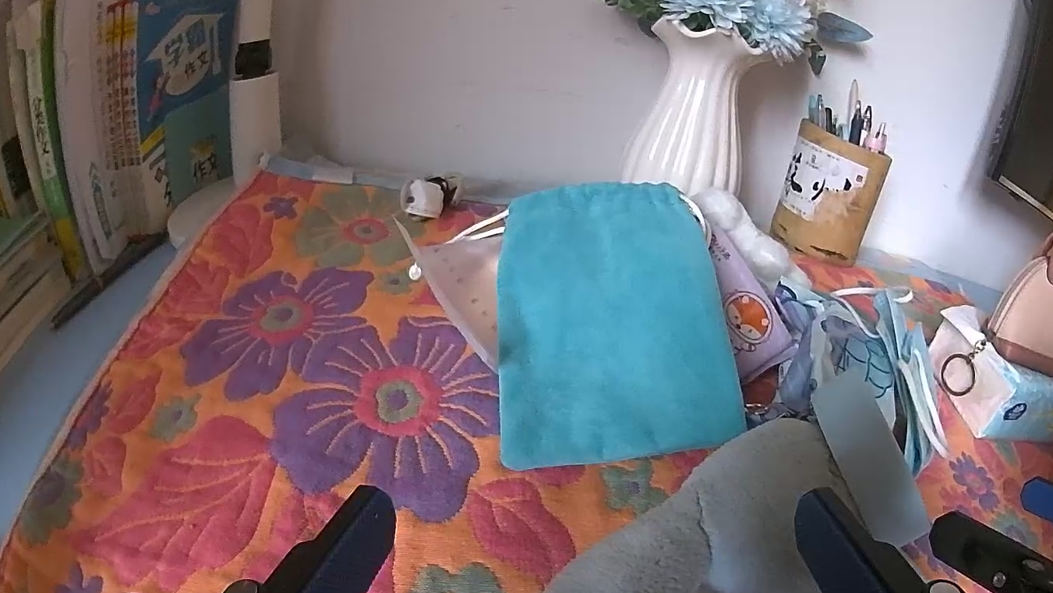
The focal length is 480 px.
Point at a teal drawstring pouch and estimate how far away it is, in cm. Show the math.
Position in the image: (616, 360)
Opposite edges: (499, 332), (721, 312)
Size in pixels = sqrt((721 - 499)^2 + (332 - 312)^2) = 223 px
Actual size: about 10.0 cm
Depth = focal length * actual size / size in pixels = 480 * 10.0 / 223 = 21.5 cm
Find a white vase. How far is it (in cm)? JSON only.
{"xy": [685, 142], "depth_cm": 29.4}
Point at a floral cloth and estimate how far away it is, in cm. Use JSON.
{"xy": [287, 371], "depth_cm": 18.9}
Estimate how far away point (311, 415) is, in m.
0.176
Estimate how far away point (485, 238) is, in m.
0.253
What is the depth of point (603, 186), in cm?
22.7
